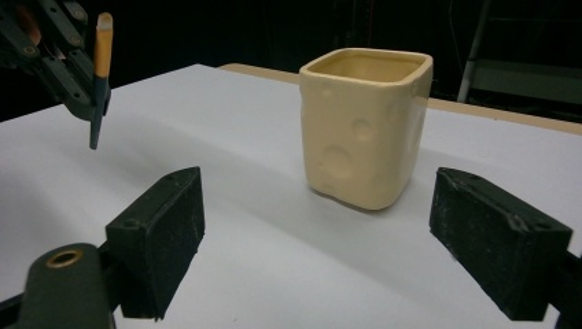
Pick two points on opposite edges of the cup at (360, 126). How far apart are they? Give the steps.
Physical span ≈ 13.3 cm
Edges: (353, 205), (368, 48)
Span in pixels = √((368 − 353)² + (205 − 48)²) = 158 px
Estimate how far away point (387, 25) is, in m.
1.88
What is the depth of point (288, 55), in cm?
171.0
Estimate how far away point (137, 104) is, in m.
0.49
